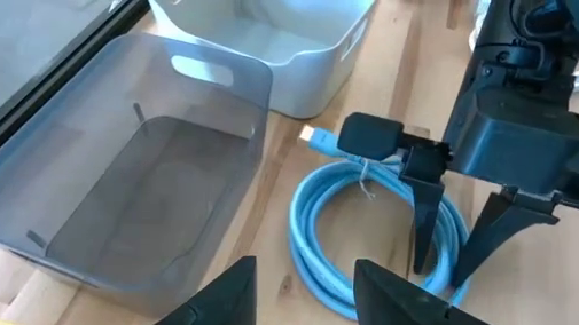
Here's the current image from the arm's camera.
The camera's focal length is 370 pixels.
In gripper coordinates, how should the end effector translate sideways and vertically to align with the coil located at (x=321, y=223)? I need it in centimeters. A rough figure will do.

3 centimeters right and 6 centimeters down

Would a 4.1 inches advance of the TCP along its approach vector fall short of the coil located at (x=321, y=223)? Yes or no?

Yes

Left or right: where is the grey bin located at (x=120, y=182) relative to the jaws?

Left

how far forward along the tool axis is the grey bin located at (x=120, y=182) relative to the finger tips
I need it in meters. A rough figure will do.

0.21 meters

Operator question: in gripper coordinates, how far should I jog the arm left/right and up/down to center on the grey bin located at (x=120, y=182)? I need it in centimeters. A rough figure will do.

14 centimeters left and 3 centimeters down

